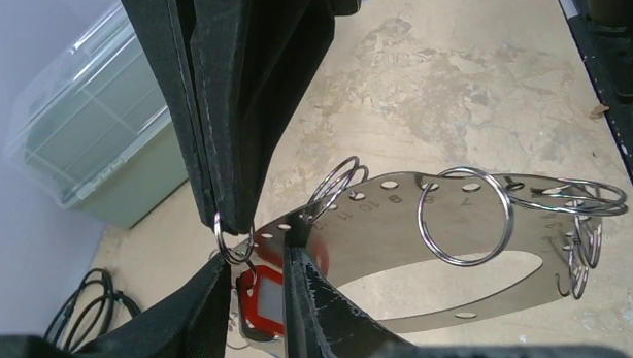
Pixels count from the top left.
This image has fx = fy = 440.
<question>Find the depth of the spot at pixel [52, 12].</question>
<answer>0.775 metres</answer>
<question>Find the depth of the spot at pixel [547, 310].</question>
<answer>0.340 metres</answer>
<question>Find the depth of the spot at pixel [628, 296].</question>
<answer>0.320 metres</answer>
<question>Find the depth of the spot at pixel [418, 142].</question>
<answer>0.490 metres</answer>
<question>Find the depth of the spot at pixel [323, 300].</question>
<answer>0.098 metres</answer>
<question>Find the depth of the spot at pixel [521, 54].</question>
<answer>0.487 metres</answer>
